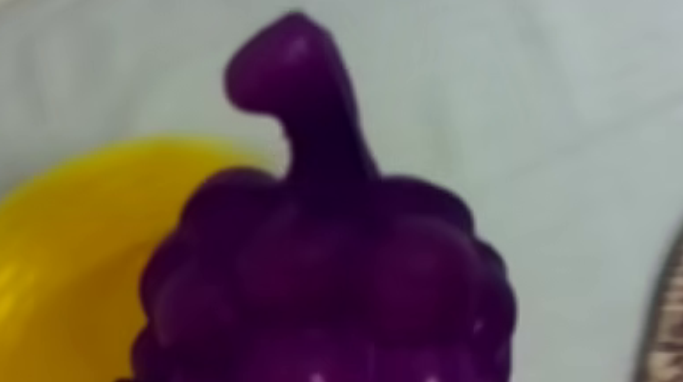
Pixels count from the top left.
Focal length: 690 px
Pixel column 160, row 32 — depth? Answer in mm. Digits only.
389
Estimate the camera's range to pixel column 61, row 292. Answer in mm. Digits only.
351
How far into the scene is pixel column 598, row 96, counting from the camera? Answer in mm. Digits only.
358
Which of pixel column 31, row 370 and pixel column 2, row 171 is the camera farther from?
pixel column 2, row 171
